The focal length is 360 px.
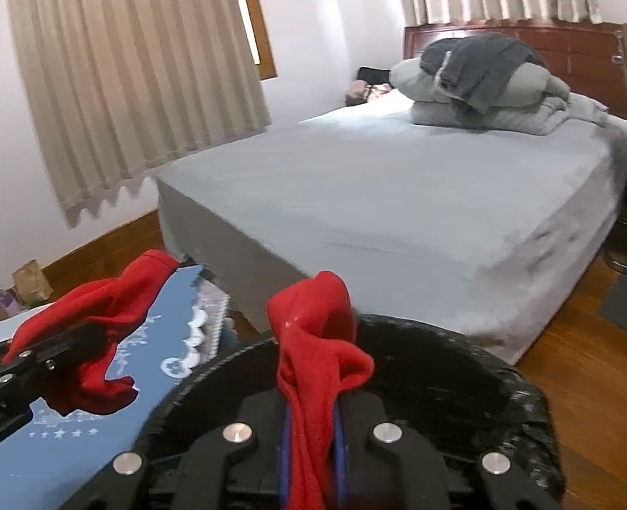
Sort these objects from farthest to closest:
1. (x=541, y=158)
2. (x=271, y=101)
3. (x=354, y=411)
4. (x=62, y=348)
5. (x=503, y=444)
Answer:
(x=271, y=101)
(x=541, y=158)
(x=503, y=444)
(x=62, y=348)
(x=354, y=411)

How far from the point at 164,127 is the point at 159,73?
0.368 m

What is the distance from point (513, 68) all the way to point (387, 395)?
1295mm

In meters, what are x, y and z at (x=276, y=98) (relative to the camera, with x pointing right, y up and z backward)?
(-0.273, 1.192, -2.481)

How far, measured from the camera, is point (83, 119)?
168.4 centimetres

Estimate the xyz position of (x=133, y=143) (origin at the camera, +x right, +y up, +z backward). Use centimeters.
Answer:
(-112.5, 72.3, -193.9)

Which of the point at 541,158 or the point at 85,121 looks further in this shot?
the point at 85,121

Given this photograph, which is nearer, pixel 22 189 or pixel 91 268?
pixel 22 189

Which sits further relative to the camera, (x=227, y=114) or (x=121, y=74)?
(x=227, y=114)

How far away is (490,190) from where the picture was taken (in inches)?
27.84

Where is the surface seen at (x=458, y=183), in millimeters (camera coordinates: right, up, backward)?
(339, 170, -767)

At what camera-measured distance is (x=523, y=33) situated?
156.9 centimetres

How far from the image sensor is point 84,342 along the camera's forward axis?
0.143 metres

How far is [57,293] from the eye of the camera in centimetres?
182.9

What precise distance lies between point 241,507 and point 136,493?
0.023 metres

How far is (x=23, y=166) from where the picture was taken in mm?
1580

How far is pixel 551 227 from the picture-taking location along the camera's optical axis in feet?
2.104

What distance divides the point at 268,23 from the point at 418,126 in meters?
1.607

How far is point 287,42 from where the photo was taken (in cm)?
237.0

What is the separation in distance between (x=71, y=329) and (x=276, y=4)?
2.851 metres

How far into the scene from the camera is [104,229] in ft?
6.707

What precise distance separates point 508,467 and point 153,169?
7.857 feet

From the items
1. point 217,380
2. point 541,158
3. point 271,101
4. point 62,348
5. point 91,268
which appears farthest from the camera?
point 271,101
